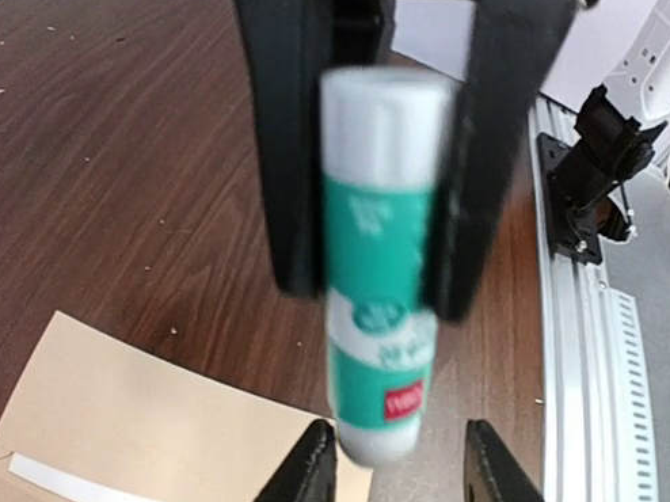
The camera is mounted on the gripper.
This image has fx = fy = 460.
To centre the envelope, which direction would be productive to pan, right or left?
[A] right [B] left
B
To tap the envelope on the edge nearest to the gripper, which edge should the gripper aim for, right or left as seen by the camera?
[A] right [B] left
A
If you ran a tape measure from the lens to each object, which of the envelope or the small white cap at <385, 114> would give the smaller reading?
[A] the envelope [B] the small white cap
B
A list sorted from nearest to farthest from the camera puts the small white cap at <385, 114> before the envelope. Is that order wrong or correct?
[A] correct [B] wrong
A
